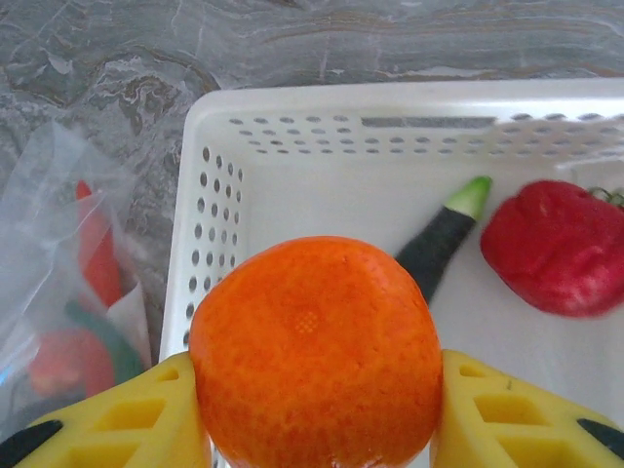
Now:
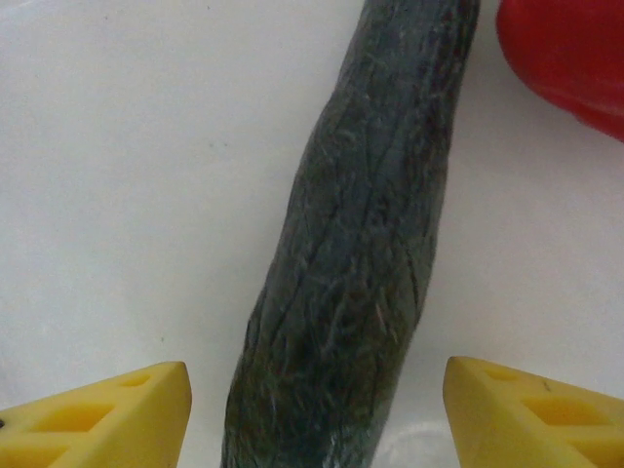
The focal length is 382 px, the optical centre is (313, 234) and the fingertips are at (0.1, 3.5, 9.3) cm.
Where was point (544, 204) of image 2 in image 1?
[491, 310]
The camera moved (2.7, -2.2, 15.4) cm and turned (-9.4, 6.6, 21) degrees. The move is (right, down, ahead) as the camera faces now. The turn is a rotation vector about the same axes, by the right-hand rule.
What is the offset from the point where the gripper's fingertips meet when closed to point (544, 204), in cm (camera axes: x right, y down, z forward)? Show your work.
Match in image 1: (491, 310)
Lens distortion: small
With the camera's turn undone = (491, 310) rotated by (9.4, -6.6, -21) degrees = (443, 189)
Disparity in x = 443 - 544 = -101 px
Pixels from centre = 443 - 313 = 130 px
Depth = (focal length * move right - pixels from centre * move ahead) / disparity = (382 * 2.7 - 130 * 15.4) / (-101) = (1031.4 - 2002) / (-101) = -970.6 / (-101) = 9.6 cm
Right of the camera = (x - centre x) * depth / focal length = (544 - 313) * 9.6 / 382 = 5.8 cm
Down from the camera = (y - centre y) * depth / focal length = (204 - 234) * 9.6 / 382 = -0.8 cm
From the fingertips = (right, down, depth) - fingertips = (5.8, -0.8, 9.6) - (0.1, 3.5, 9.3) = (5.7, -4.3, 0.3) cm
Between the fingers? no
